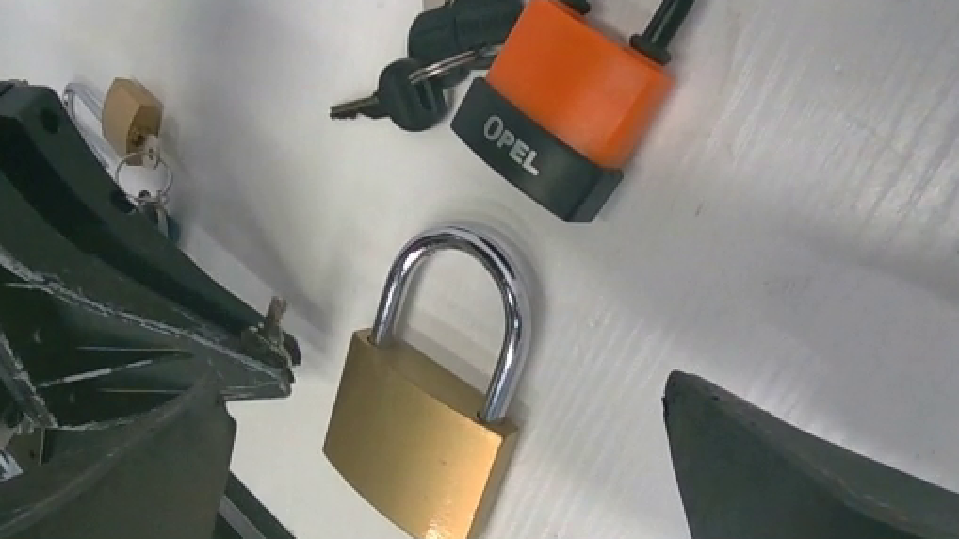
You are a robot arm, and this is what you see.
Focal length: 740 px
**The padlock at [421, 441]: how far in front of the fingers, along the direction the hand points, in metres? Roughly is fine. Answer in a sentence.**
The remaining forward travel before the fingers are even with the padlock at [421, 441] is 0.03 metres.

